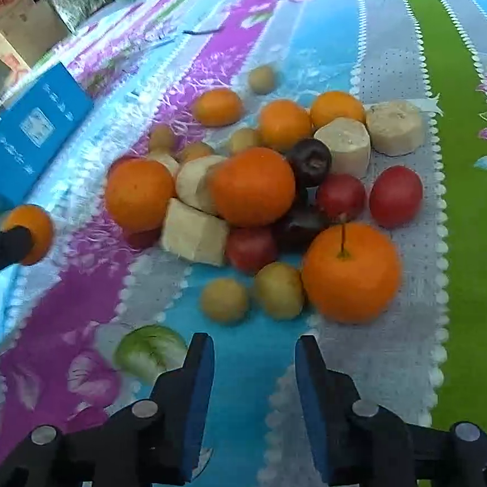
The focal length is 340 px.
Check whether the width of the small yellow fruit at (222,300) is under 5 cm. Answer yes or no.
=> yes
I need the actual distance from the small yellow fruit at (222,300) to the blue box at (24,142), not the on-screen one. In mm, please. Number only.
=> 304
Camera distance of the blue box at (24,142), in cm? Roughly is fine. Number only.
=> 29
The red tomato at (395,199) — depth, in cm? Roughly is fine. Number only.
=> 15
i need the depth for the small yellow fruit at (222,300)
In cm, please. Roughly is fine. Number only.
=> 16
